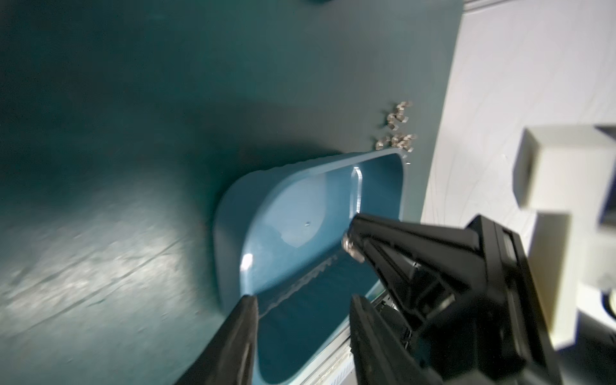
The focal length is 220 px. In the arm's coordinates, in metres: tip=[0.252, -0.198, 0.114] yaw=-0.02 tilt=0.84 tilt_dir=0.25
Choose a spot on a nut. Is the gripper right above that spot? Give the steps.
Nut: pixel (349, 244)
Where the gripper would land: (236, 256)
Offset right in the picture ≈ 0.085 m
Offset up in the picture ≈ -0.016 m, after correcting for the viewing angle (in raw pixels, the point is above the landing spot)
Picture right, in the arm's axes = (cos(yaw), sin(yaw)) = (cos(-0.02), sin(-0.02)) = (1.000, -0.020)
Picture up, in the arm's axes = (-sin(yaw), cos(yaw)) = (0.020, 1.000)
Move = offset right · picture right + offset up · picture up = 0.085 · (1.000, -0.020) + (-0.016) · (0.020, 1.000) = (0.085, -0.018) m
Goal = tip + move = (0.252, -0.198) + (0.085, -0.018) = (0.337, -0.216) m
Distance to move = √(0.085² + (-0.018)²) = 0.087 m
Lined up (within 0.02 m)? 0.087 ≥ 0.02, so no
